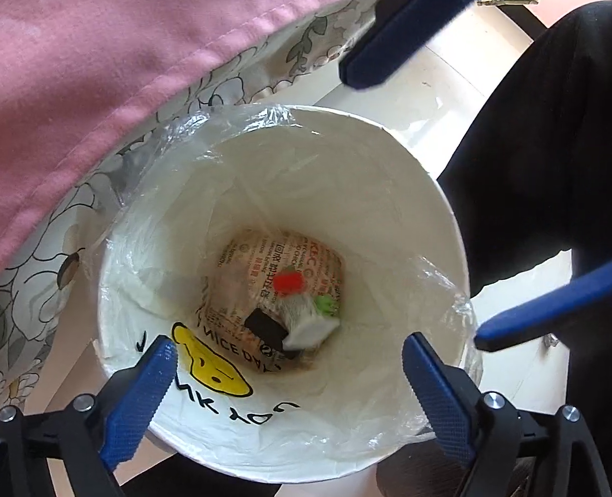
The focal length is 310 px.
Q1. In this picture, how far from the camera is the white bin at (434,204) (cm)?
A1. Around 20.2 cm.

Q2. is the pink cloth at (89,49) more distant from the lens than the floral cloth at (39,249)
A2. nope

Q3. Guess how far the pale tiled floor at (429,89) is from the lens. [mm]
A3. Maybe 593 mm.

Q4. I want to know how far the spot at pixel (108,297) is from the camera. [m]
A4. The camera is 0.155 m from the spot at pixel (108,297).

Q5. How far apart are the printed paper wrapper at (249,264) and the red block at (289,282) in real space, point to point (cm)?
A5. Looks like 6.4 cm.

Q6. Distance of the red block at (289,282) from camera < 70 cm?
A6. yep

